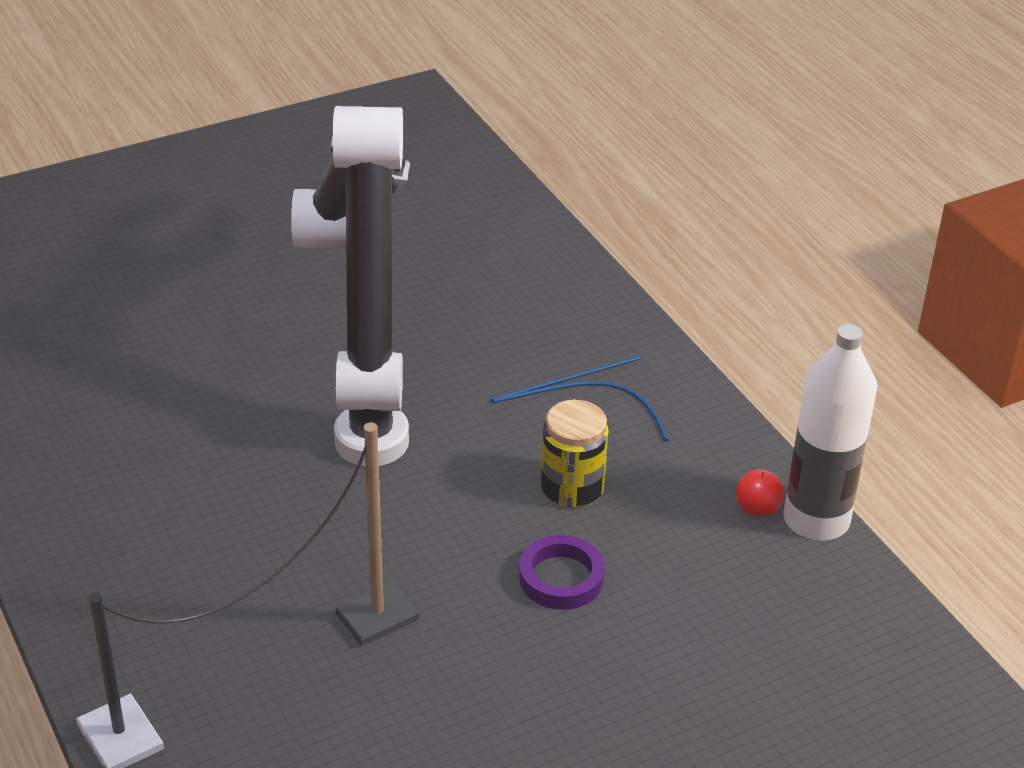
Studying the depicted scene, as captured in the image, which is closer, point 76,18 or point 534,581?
point 534,581

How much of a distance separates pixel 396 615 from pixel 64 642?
0.402 meters

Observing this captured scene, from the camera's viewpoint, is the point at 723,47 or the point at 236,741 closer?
the point at 236,741

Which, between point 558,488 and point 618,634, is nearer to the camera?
point 618,634

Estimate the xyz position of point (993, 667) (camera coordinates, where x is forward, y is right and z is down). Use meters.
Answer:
(2.226, 0.583, 0.343)

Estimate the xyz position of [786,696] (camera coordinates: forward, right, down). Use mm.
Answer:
(2184, 326, 371)

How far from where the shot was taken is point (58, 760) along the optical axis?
118.09 inches

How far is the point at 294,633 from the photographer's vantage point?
224.3 cm

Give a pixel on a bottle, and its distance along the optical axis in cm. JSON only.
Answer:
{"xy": [831, 439], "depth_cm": 227.3}

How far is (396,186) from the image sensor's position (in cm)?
258.3

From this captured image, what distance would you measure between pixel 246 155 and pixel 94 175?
24.8cm

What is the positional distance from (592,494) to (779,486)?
24.3 cm

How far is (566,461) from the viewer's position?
2.363 m

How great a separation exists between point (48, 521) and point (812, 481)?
98.3 centimetres

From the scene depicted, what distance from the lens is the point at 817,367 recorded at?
2.254 m

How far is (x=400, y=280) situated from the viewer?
279.0 centimetres

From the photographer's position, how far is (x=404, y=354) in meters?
2.656

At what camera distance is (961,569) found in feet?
11.071
